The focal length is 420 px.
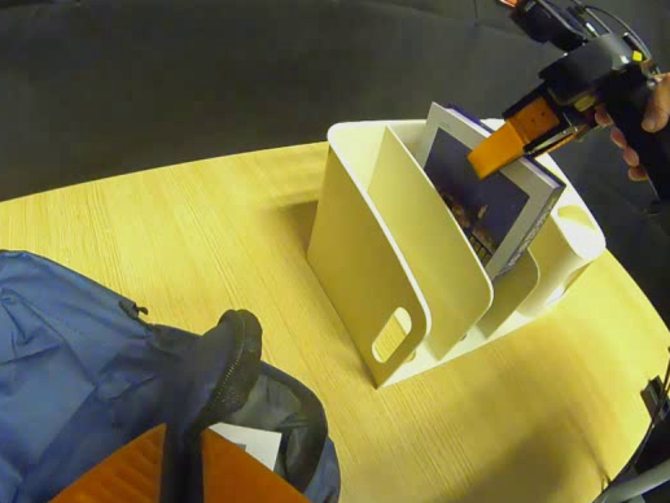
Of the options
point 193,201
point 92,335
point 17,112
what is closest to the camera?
point 92,335

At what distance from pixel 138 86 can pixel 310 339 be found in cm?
42.8

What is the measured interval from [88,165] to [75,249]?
161 mm

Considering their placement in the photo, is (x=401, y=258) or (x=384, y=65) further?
(x=384, y=65)

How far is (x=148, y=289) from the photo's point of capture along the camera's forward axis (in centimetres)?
46.0

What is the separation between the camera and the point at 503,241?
1.388 feet

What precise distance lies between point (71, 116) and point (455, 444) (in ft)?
2.214

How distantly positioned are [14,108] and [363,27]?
53.0 centimetres

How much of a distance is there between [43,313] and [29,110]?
1.072 feet

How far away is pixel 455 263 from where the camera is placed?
0.444 meters

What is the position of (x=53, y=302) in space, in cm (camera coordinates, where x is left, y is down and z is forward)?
(23.4, 5.0, 28.8)

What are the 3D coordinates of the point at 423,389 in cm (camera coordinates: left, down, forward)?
(-11.8, 18.0, 47.3)

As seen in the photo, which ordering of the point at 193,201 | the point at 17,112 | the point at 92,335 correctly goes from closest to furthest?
the point at 92,335, the point at 17,112, the point at 193,201

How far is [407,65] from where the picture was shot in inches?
26.87

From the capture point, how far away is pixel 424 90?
2.512ft

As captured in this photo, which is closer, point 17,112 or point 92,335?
point 92,335

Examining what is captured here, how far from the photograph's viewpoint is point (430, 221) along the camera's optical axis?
1.527 feet

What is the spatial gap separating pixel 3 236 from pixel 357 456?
22.42 inches

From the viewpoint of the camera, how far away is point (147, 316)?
434 mm

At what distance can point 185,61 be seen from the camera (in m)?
0.473

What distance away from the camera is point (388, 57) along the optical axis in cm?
64.7

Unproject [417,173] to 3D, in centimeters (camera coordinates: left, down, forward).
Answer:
(-10.0, -9.8, 46.5)

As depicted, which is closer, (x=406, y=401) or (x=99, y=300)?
(x=99, y=300)
